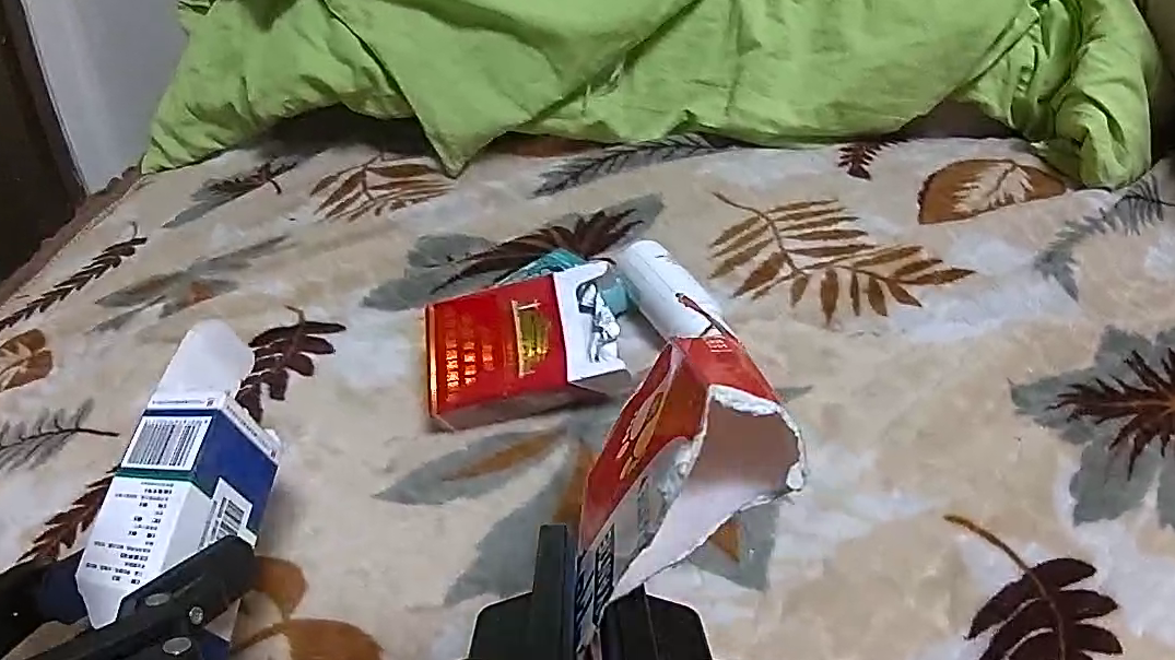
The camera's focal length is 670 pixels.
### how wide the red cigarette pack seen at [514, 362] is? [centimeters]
5.8 centimeters.

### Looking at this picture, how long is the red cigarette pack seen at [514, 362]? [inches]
3.4 inches.

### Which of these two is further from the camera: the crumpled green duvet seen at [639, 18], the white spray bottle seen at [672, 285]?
The crumpled green duvet.

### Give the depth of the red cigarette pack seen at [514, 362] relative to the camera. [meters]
0.285 meters.

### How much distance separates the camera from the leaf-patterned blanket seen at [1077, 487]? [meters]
0.210 meters.

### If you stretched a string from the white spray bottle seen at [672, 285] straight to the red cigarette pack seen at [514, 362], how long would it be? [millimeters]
85 millimeters.

